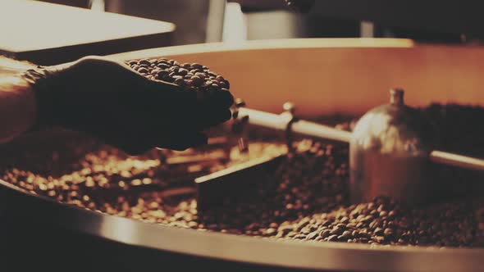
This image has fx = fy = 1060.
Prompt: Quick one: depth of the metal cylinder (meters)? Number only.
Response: 1.48

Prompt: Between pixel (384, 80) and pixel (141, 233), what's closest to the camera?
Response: pixel (141, 233)

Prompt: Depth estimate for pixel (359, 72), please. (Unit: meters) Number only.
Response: 1.81

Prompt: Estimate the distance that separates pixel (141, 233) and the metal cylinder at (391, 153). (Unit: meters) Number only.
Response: 0.57

